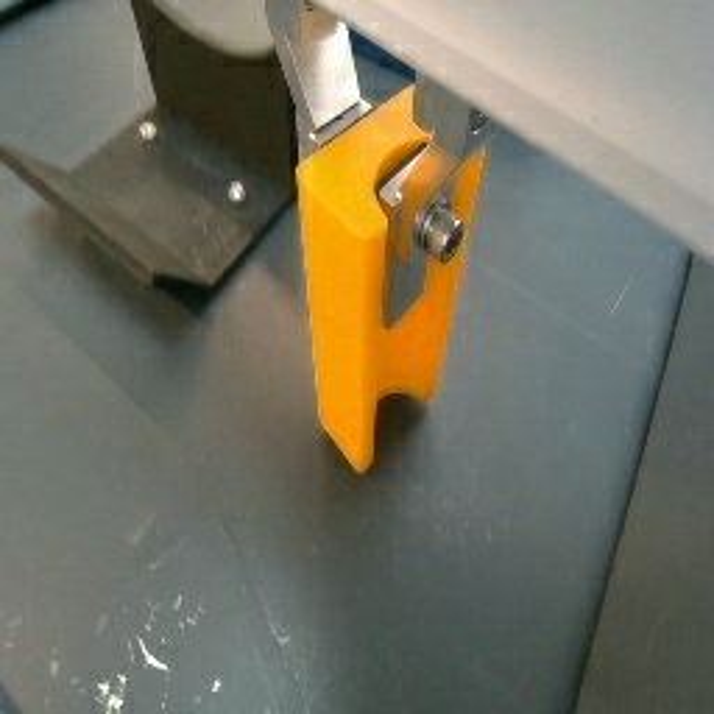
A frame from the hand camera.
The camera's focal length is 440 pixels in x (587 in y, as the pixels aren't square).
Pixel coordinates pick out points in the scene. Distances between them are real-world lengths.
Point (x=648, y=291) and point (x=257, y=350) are 216 millimetres apart.
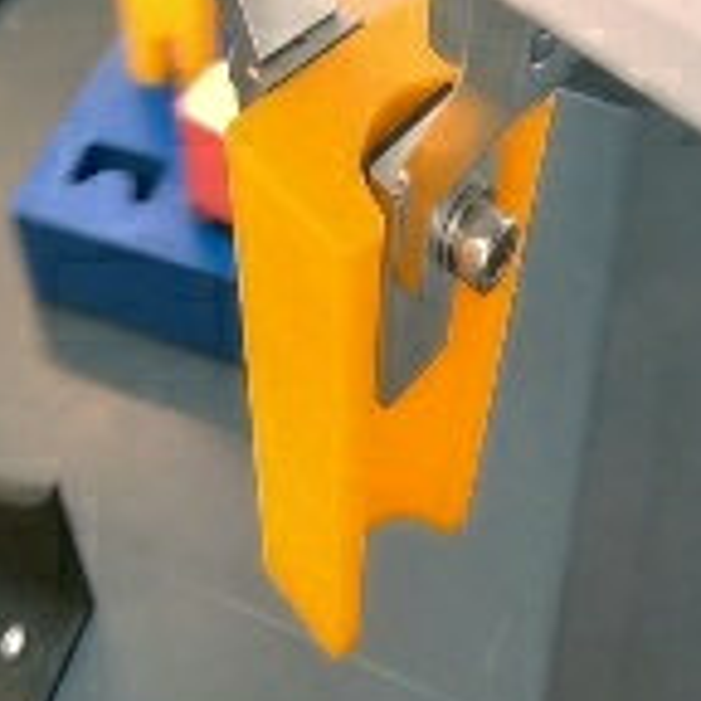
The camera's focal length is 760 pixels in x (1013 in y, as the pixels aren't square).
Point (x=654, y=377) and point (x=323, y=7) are 310 millimetres apart.
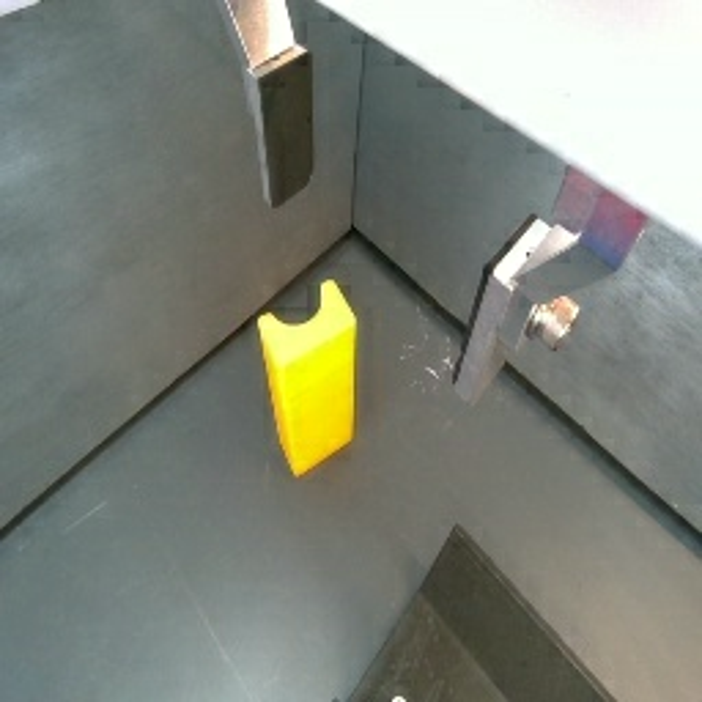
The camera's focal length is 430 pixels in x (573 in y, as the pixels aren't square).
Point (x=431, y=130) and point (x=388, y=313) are 126 millimetres apart.
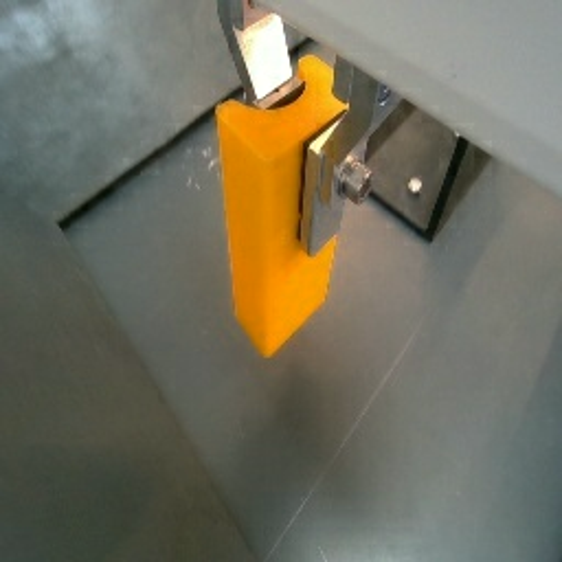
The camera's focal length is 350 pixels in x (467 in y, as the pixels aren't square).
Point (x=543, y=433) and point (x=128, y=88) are 368 millimetres apart.
